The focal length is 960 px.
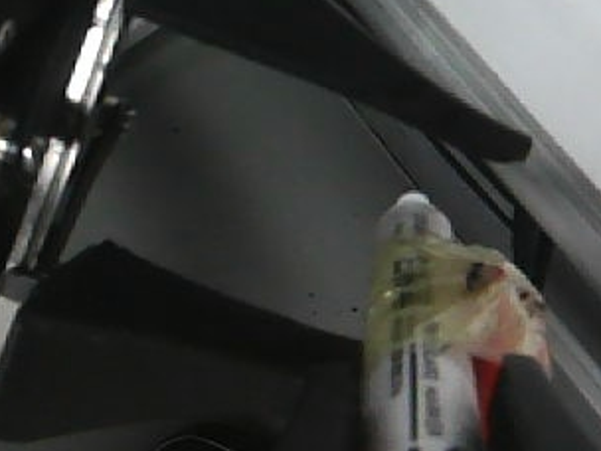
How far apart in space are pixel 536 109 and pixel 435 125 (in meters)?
0.091

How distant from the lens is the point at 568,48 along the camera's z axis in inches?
9.75

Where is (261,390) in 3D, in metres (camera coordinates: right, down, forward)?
(-0.007, 0.029, 0.177)

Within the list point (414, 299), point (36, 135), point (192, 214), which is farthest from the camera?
point (192, 214)

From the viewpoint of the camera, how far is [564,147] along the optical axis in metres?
0.256

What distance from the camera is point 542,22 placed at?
251 millimetres

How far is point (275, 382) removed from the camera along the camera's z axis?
0.575ft

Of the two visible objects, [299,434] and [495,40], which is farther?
[495,40]

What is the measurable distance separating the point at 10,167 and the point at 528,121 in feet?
0.497

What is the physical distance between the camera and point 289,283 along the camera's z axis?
119.3 centimetres

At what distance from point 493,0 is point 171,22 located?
4.88 inches

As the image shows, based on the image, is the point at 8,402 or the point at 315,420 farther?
the point at 8,402

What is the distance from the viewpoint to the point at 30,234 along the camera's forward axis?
0.164 meters

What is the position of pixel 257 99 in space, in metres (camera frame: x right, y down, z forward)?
(-0.055, -0.164, 1.270)

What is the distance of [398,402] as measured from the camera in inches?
3.96

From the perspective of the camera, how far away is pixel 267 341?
176 mm

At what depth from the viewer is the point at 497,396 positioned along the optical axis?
0.102 meters

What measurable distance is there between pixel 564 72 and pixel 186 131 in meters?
1.051

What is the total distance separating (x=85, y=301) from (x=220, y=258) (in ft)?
3.463

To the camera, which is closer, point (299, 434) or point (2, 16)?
point (299, 434)

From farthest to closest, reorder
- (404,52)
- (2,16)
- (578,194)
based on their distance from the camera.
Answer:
(404,52) > (578,194) > (2,16)

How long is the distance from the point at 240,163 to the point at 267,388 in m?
1.081

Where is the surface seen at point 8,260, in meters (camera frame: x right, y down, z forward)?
(-0.046, 0.005, 0.165)
